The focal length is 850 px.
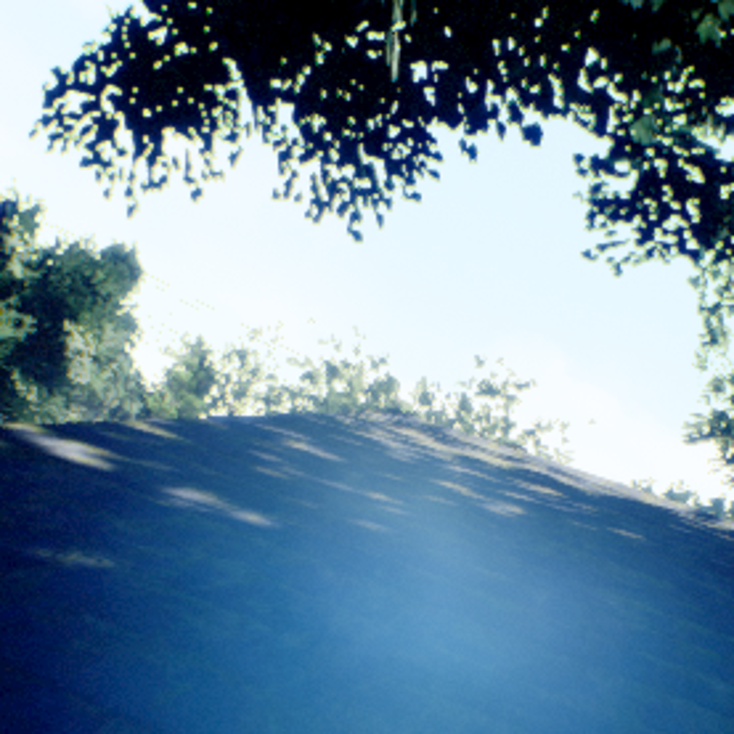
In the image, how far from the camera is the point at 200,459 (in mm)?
4258

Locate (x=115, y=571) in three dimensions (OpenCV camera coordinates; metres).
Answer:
(-0.75, 0.62, 2.53)

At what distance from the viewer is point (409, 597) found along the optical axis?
9.76ft

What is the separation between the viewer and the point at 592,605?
3489 millimetres

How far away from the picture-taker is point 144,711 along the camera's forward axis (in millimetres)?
1769

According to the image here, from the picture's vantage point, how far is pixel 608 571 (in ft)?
13.8

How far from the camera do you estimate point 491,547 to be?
13.3 ft

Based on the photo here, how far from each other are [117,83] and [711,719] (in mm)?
26236

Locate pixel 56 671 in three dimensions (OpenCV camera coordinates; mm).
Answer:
(-692, 680, 1855)

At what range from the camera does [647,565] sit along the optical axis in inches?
181

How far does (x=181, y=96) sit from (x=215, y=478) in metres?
25.0

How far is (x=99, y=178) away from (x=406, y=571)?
82.6 ft

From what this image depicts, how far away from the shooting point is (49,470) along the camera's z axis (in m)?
3.40

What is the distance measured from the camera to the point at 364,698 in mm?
2080

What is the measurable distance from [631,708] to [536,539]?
2064 mm

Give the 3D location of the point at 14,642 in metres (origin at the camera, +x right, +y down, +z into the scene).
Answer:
(-0.81, 0.64, 1.94)
